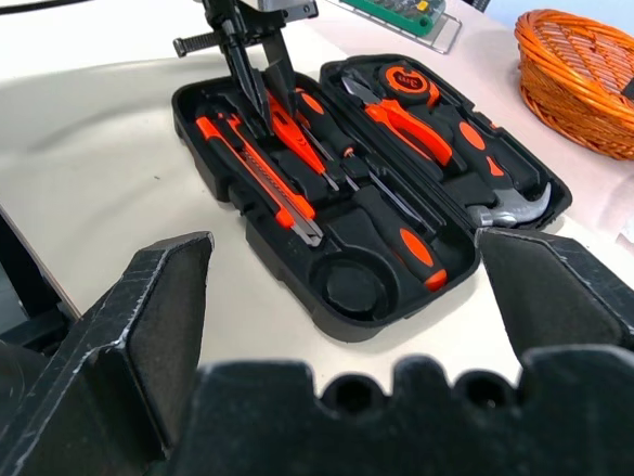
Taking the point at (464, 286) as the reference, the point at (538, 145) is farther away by 16.2 cm.
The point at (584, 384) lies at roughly 4.8 cm from the camera.
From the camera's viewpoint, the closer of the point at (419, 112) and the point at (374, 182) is the point at (374, 182).
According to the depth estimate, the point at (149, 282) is 6.8 cm from the camera.
